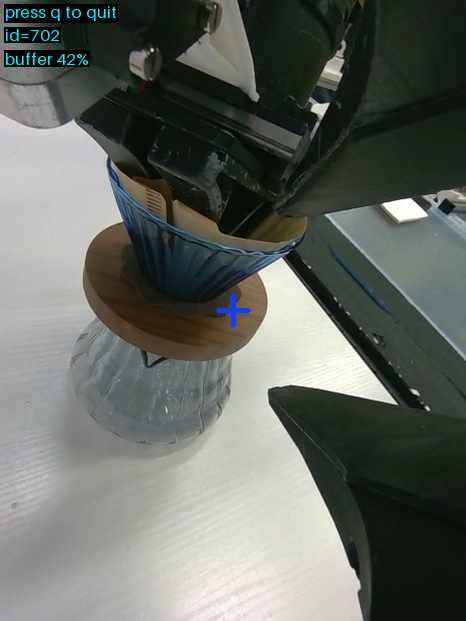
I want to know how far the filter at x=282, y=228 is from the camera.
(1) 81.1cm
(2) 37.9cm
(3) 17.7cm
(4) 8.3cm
(3)
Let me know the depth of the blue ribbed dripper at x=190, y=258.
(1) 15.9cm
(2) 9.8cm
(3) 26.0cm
(1)
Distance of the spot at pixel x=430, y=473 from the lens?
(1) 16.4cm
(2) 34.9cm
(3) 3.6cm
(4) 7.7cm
(4)
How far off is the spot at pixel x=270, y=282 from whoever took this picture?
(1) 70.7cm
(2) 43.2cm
(2)
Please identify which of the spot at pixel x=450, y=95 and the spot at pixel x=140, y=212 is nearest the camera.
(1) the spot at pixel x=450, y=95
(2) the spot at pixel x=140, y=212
(1)
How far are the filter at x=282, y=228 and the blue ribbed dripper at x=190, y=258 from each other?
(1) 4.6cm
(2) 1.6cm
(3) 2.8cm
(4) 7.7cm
(1)
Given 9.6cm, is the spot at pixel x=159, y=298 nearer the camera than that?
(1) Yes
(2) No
(2)
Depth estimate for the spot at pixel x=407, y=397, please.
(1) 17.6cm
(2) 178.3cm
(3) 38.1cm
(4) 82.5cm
(3)
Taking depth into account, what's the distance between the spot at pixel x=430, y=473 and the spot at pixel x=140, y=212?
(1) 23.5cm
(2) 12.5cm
(2)
